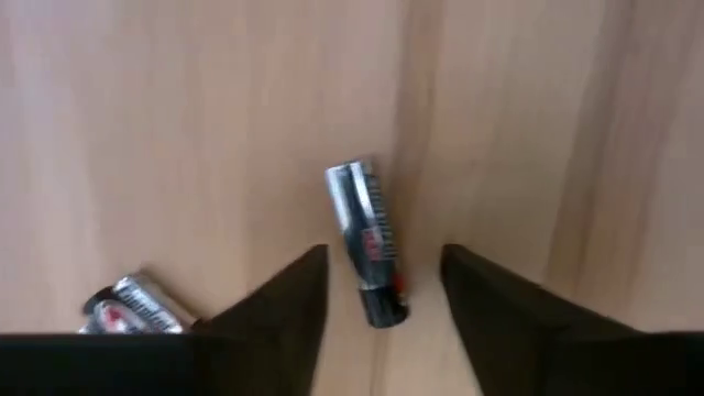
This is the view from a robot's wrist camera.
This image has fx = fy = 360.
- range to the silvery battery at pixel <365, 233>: 88 millimeters.
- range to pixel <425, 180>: 92 millimeters.
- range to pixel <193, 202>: 111 millimeters.
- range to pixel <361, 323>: 107 millimeters.
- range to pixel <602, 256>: 86 millimeters.
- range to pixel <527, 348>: 64 millimeters.
